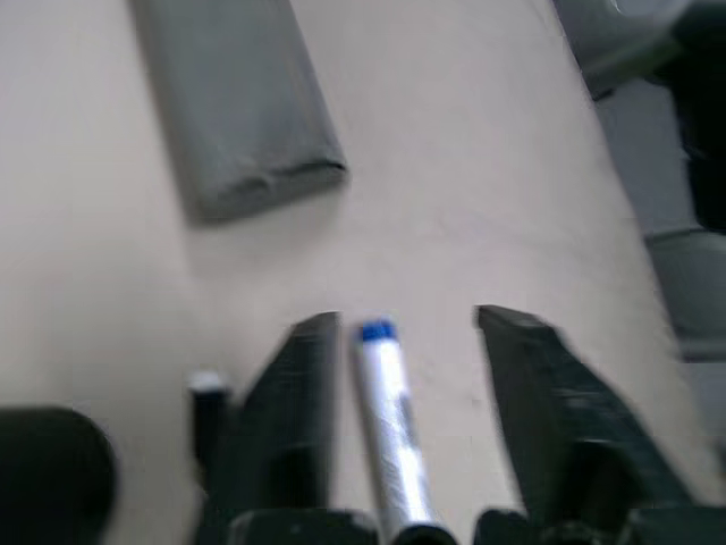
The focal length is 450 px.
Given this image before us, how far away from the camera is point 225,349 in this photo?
0.554 feet

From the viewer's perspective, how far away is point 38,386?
16.9 cm

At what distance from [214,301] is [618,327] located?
15.3 cm

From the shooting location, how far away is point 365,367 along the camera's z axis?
16.6 centimetres

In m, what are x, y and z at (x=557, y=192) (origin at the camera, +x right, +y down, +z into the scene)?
(0.078, -0.033, 0.175)

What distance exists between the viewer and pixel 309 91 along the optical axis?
155 mm

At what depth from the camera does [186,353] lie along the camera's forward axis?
169 mm

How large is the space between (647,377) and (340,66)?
17.1 centimetres

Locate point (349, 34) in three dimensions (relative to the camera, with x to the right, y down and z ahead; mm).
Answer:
(-4, -103, 189)

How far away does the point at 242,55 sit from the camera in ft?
0.513

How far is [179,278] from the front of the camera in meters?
0.174

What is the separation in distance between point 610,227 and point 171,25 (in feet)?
0.592

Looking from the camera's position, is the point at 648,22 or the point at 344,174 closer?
the point at 344,174

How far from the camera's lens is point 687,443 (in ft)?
0.518

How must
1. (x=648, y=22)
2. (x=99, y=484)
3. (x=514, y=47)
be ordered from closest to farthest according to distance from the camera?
1. (x=99, y=484)
2. (x=514, y=47)
3. (x=648, y=22)

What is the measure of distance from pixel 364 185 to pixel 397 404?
0.085m

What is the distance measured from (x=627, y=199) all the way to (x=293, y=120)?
132 millimetres

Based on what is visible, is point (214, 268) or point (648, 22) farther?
point (648, 22)

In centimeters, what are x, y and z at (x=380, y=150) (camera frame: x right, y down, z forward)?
(0.8, -5.1, 18.0)

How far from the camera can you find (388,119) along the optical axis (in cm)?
18.2

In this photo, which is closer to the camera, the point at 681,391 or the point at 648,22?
the point at 681,391

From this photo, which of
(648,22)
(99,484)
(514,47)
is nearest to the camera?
(99,484)

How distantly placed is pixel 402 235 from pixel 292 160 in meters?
0.051
